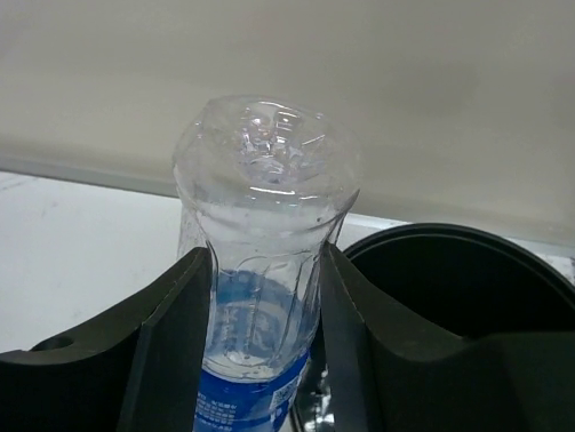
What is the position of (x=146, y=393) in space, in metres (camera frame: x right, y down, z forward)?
(-0.023, 0.029, 0.074)

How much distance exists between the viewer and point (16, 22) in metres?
0.515

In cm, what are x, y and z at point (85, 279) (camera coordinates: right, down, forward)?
(-29.4, 9.2, 65.4)

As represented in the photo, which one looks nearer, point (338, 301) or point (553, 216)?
point (338, 301)

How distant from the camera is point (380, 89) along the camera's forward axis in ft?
1.618

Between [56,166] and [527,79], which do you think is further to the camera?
[56,166]

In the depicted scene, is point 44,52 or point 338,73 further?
point 44,52

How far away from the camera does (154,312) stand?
91 millimetres

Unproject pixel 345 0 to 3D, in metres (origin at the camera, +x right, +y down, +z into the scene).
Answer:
(0.054, -0.200, 0.411)

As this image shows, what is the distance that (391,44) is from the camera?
1.446ft

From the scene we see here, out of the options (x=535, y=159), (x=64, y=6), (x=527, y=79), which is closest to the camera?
(x=527, y=79)

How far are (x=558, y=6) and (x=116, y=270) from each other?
2.019 feet

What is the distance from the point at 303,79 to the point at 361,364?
0.473m

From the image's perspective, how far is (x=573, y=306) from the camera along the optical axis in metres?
0.343

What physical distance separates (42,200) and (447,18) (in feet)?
2.142

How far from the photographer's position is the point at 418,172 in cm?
59.8

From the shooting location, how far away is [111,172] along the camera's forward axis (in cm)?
75.4

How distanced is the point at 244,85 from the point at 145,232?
0.963 feet

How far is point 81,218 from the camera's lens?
2.318 ft

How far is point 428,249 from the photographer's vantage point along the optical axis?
1.286 ft

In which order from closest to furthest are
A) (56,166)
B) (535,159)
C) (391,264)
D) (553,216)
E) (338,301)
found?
(338,301) → (391,264) → (535,159) → (553,216) → (56,166)

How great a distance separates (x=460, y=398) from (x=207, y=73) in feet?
1.741

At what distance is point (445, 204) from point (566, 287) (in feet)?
1.027
